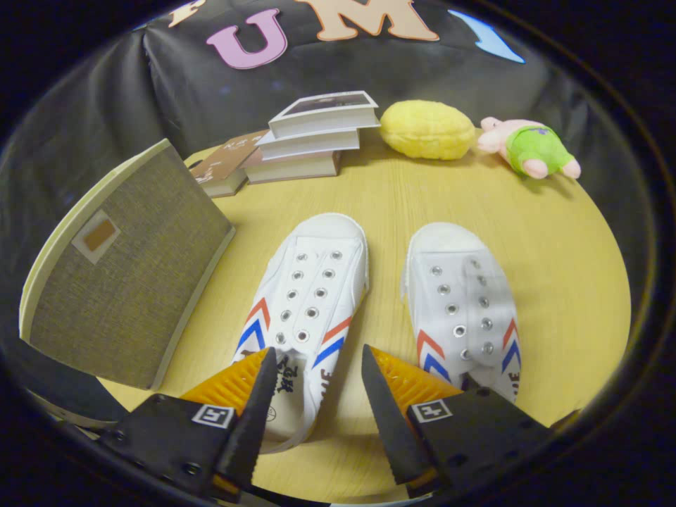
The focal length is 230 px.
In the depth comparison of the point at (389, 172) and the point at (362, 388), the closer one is the point at (362, 388).
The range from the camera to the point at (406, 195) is 11.5 inches.
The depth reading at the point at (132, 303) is 5.7 inches.
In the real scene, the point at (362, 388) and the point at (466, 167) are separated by 15.2 inches, point to point.
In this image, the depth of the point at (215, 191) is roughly 14.0 inches.
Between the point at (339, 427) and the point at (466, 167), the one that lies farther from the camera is the point at (466, 167).
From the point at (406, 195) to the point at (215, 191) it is 12.4 inches.
